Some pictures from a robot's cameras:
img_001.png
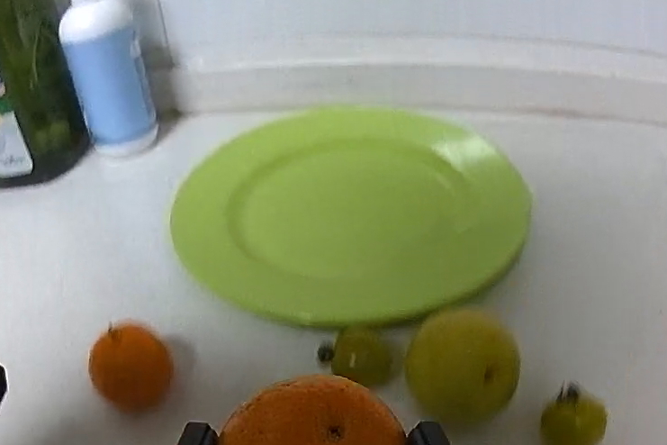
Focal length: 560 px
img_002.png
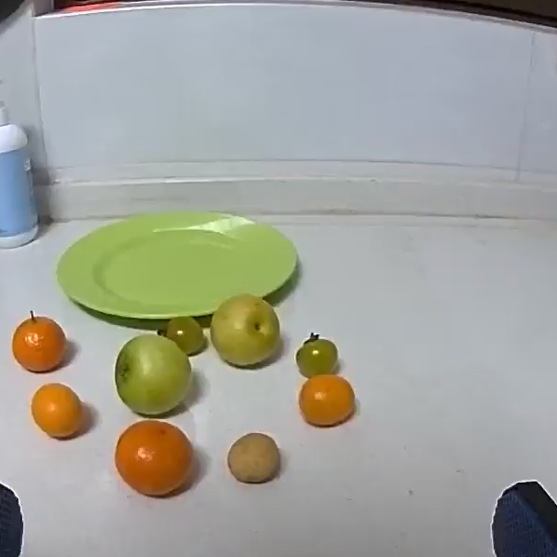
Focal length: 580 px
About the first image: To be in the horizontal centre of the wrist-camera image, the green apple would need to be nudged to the left.
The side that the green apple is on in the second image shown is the left.
